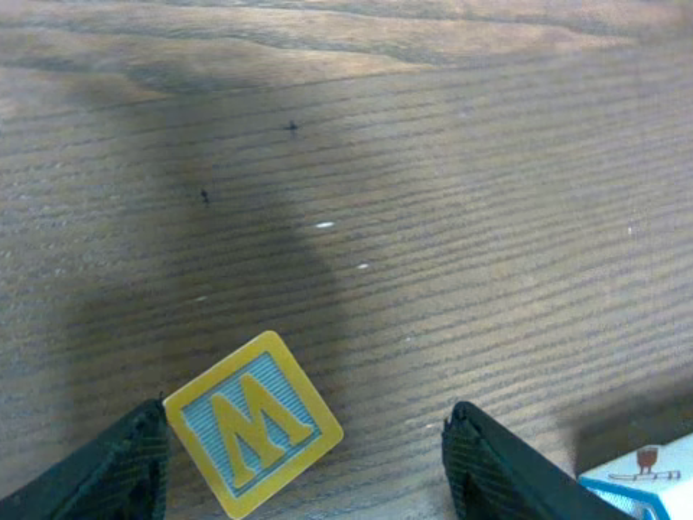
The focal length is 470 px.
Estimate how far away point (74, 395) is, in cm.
12.2
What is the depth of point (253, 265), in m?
0.142
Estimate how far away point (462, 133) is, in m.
0.170
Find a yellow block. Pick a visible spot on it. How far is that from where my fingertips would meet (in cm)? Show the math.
Where the fingertips would meet: at (303, 426), depth ≈ 9.5 cm
Yellow block: at (254, 425), depth ≈ 10.0 cm
Ahead = object depth - fingertip depth = 10.0 - 9.5 = 0.5 cm
Right of the fingertips ≈ -1.0 cm
Down from the fingertips ≈ 0.1 cm
Straight-line distance = sqrt(ahead^2 + right^2 + down^2) = sqrt(0.5^2 + (-1.0)^2 + 0.1^2) = 1.1 cm
